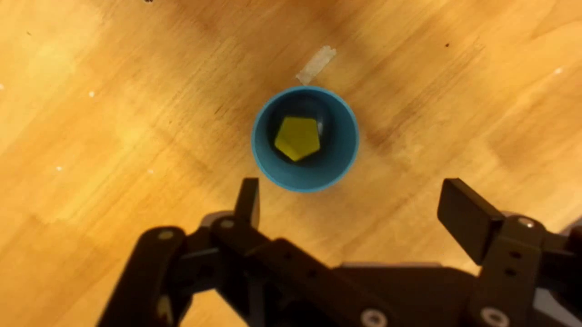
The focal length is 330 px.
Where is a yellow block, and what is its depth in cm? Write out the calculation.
Location: (298, 138)
Opposite edges: (296, 161), (299, 117)
Apparent size = √((299 − 296)² + (161 − 117)²) = 44 px
Physical size ≈ 4.0 cm
Distance = focal length × physical size / apparent size = 330 × 4.0 / 44 = 30.0 cm
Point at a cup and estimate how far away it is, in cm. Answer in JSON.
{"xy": [337, 152], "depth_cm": 27.2}
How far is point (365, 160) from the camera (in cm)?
32.5
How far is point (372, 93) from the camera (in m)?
0.309
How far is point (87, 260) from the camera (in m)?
0.351
